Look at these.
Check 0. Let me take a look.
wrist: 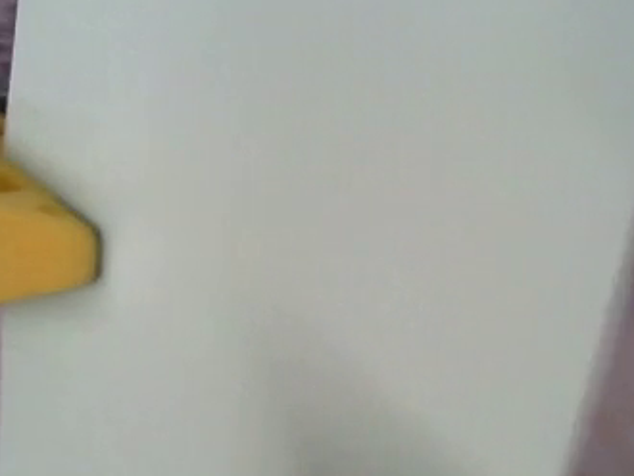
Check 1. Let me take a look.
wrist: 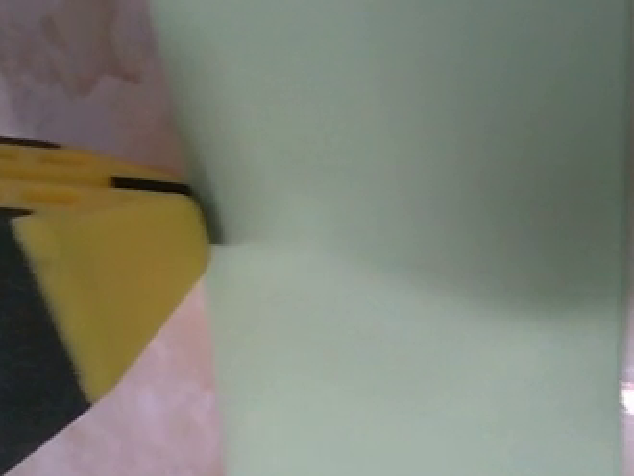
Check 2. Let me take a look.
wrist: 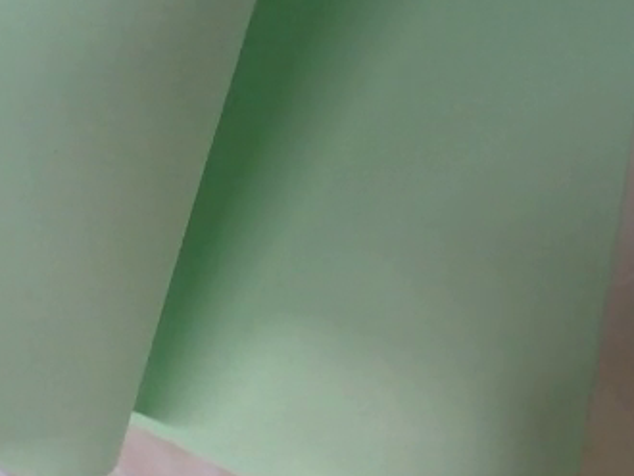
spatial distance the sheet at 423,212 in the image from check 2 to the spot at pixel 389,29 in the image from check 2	2.5cm
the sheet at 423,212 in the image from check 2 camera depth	10.4cm
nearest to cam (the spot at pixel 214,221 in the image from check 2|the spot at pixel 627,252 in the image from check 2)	the spot at pixel 627,252 in the image from check 2
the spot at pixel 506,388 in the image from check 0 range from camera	12.2cm
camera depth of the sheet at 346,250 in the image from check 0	14.7cm
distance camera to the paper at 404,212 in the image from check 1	11.9cm
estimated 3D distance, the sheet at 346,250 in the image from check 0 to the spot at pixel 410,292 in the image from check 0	1.7cm
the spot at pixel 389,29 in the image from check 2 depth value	10.4cm
